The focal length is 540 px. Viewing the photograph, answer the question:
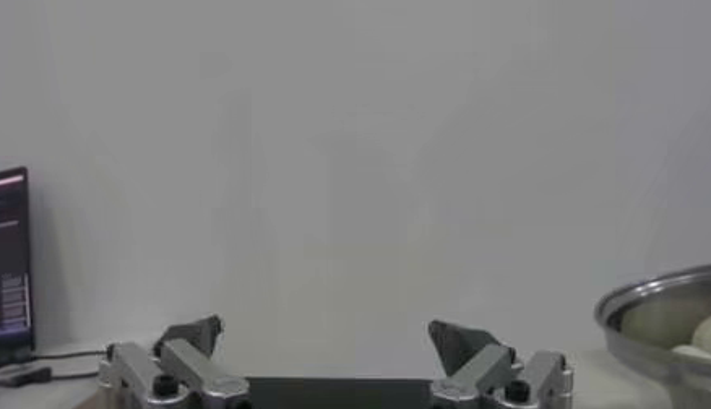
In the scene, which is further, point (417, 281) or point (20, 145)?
point (20, 145)

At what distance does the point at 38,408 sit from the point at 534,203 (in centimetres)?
56.7

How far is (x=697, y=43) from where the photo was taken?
2.056 feet

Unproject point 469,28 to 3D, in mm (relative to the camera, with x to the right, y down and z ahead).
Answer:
(137, -214, 662)

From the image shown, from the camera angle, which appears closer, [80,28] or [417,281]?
[417,281]

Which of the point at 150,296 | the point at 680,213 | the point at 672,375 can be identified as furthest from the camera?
the point at 150,296

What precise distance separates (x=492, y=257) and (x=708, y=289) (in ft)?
0.755

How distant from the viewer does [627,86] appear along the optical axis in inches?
25.12

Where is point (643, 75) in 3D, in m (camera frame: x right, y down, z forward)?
(0.326, -0.147, 0.635)

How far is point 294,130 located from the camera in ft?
2.271

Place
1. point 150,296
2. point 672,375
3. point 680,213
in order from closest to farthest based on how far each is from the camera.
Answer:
point 672,375 < point 680,213 < point 150,296

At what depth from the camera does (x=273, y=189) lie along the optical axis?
0.696 m

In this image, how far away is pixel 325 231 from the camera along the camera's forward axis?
2.257ft

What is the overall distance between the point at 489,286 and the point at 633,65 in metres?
0.303

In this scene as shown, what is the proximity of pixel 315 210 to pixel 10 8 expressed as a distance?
1.832 feet

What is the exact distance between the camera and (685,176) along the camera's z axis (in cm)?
63.0

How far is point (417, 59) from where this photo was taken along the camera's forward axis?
67.1 centimetres

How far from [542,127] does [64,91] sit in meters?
0.654

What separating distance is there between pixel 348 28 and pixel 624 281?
0.448 m

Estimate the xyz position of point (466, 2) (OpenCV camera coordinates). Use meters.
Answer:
(0.134, -0.247, 0.662)

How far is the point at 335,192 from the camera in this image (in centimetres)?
68.6

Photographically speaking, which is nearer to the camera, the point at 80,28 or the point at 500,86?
the point at 500,86

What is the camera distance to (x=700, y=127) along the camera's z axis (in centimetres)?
62.8
